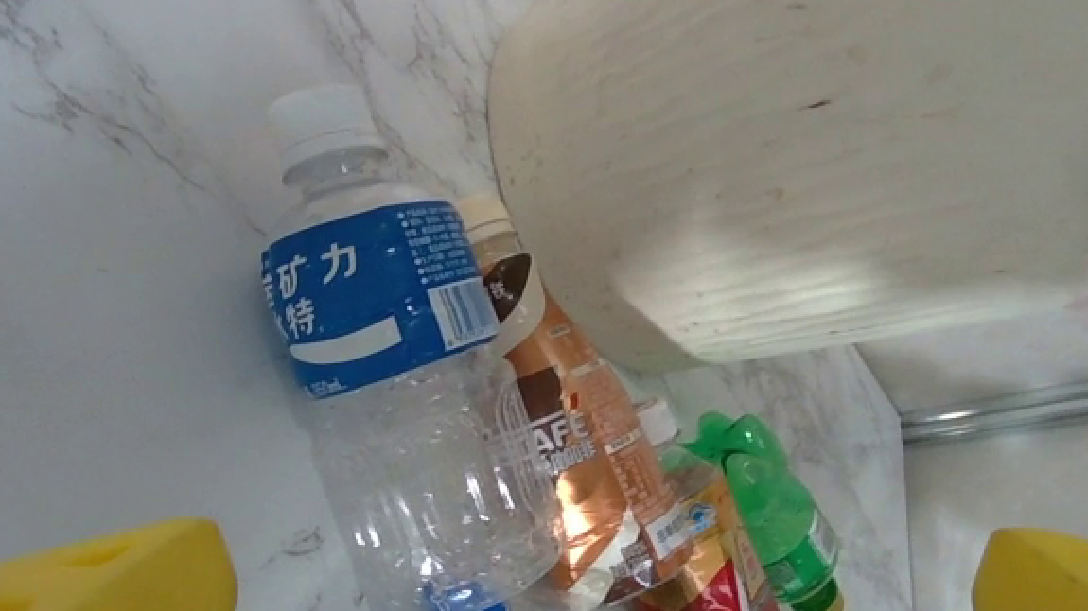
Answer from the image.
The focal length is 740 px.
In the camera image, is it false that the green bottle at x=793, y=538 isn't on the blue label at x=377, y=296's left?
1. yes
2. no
2
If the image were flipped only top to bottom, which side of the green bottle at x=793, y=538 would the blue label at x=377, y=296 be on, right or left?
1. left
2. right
1
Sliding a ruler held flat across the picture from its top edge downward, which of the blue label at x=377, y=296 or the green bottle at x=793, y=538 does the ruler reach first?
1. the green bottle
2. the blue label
2
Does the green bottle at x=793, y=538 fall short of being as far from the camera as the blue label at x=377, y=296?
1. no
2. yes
1
